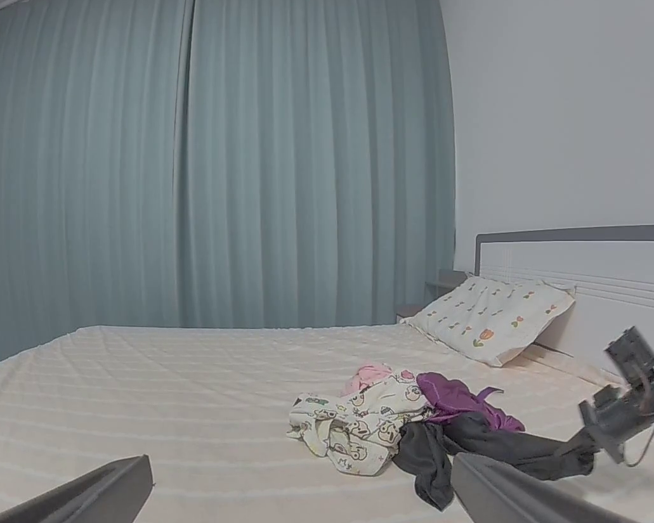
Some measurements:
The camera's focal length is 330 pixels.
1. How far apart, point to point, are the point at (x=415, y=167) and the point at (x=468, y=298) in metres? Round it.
0.9
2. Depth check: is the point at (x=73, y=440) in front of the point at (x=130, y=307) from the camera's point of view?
yes
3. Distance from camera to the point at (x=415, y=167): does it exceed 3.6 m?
no
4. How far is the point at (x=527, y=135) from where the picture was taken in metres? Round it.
1.3
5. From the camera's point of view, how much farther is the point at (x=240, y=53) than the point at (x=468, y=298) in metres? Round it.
0.4
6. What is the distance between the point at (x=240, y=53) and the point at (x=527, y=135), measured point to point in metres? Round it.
1.6
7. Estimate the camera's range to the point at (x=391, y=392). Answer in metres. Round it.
0.6
